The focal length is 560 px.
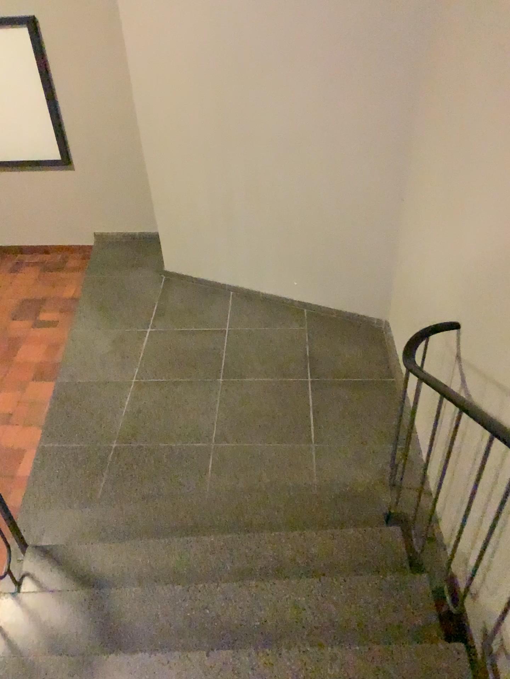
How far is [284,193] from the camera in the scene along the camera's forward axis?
12.4ft

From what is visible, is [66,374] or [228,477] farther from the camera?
[66,374]

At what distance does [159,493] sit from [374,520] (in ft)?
3.60

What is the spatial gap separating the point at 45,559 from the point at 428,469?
1826mm

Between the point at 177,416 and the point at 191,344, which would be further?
the point at 191,344

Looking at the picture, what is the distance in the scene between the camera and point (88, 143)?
15.4ft

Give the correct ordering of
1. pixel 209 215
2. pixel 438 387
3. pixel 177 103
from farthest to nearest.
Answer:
1. pixel 209 215
2. pixel 177 103
3. pixel 438 387

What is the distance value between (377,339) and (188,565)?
218cm

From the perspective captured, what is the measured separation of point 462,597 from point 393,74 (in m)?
2.56

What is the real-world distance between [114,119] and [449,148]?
302 centimetres

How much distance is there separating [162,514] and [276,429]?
89 cm

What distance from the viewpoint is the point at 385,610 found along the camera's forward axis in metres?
2.00

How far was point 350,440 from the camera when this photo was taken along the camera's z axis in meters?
3.25

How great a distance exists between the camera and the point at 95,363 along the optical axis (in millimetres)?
3854

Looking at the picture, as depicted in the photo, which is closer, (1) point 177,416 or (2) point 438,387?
(2) point 438,387

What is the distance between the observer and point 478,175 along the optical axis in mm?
2141

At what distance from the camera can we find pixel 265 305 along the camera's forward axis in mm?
4320

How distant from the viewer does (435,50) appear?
2.68m

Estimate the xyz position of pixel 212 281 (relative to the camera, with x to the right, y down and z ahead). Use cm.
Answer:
(-33, -41, 455)

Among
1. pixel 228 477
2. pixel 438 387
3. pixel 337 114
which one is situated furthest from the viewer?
pixel 337 114

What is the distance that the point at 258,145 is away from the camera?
3.66 m

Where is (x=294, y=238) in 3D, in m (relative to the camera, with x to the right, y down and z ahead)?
(0.29, -0.66, 3.96)

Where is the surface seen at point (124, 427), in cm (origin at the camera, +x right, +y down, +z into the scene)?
(-78, 57, 341)
